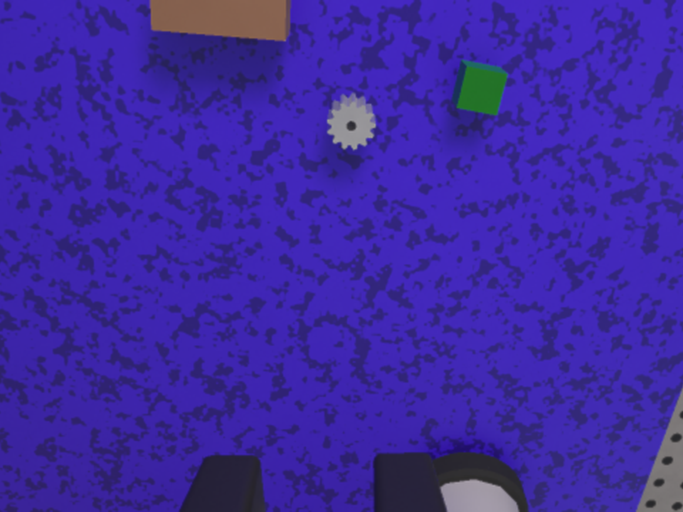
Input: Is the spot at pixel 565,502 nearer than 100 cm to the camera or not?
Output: Yep.
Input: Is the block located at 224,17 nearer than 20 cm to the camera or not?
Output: Nope.
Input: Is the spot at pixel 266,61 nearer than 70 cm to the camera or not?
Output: Yep.
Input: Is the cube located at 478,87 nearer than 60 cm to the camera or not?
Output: Yep.
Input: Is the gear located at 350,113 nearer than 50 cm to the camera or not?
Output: Yep.
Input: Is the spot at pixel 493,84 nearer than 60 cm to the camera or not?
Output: Yep.
